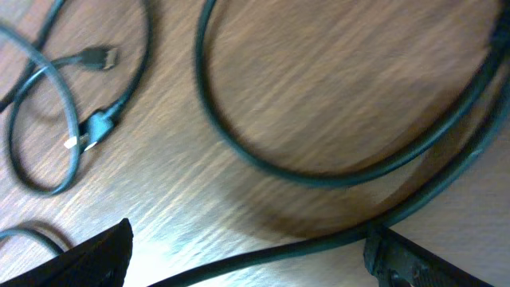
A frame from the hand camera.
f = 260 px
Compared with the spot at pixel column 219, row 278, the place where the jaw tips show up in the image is higher.
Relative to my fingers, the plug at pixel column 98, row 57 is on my left.
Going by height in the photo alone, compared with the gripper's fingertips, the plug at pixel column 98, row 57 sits higher.
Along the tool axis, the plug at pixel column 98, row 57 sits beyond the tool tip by 11.0 centimetres.
